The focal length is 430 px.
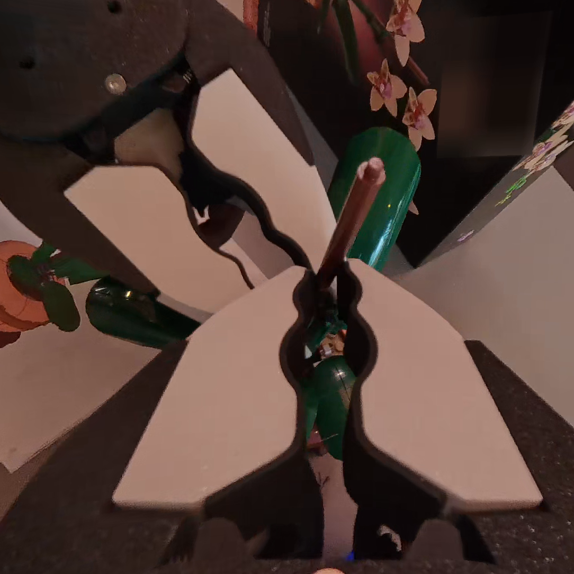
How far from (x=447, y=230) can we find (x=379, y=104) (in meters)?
0.09

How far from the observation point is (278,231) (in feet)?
0.48

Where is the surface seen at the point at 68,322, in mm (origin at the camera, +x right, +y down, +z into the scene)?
(-126, 22, 267)

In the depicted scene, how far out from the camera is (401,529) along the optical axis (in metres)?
0.07

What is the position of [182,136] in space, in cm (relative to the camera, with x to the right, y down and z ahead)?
(-3.6, -5.4, 16.2)

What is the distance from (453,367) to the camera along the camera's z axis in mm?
83

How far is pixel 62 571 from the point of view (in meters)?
0.06

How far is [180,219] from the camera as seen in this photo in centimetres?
14.1

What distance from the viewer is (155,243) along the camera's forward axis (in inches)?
5.49

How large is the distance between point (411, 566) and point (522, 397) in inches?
1.62

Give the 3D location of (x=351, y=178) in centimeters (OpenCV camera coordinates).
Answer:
(2.5, -4.0, 15.7)

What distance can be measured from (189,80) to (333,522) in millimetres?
233

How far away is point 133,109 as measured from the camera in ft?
0.48

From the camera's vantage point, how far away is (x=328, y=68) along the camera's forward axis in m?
0.29

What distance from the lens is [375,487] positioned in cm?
6.8
